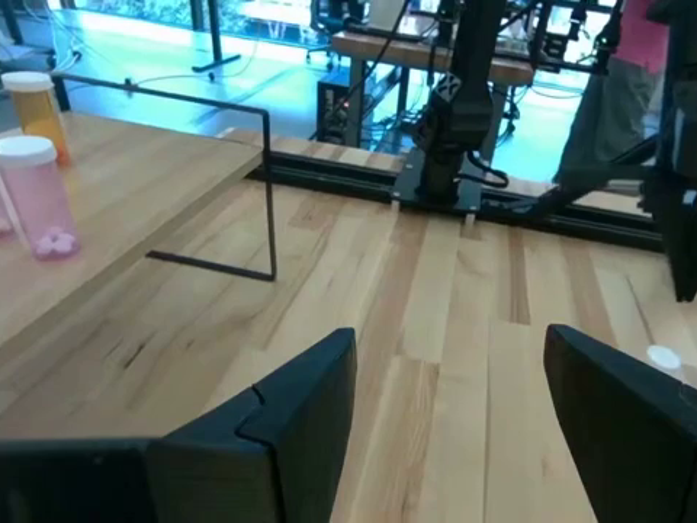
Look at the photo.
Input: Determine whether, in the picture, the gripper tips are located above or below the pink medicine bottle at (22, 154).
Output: below
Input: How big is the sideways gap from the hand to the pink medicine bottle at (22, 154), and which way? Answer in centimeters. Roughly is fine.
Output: left 20
